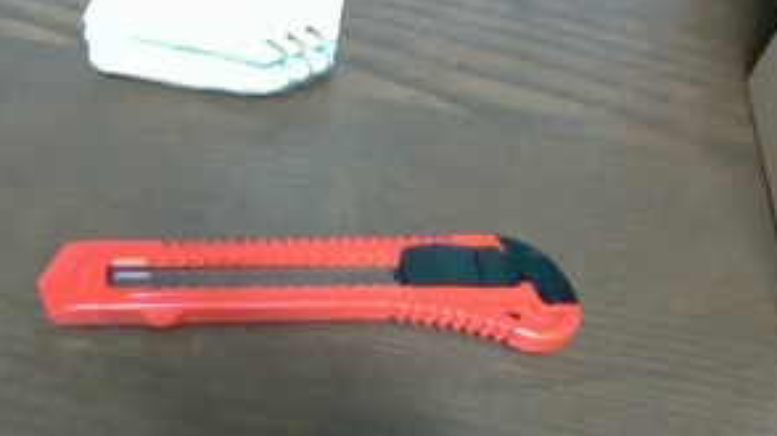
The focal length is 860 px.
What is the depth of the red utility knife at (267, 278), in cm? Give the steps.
Physical size ≈ 14.3 cm
Opposite edges: (52, 266), (574, 297)
Size in pixels = √((574 − 52)² + (297 − 266)²) = 523 px
Depth = focal length × physical size / size in pixels = 860 × 14.3 / 523 = 23.5 cm
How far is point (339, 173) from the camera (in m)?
0.272
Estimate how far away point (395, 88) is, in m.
0.298
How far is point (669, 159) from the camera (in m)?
0.298
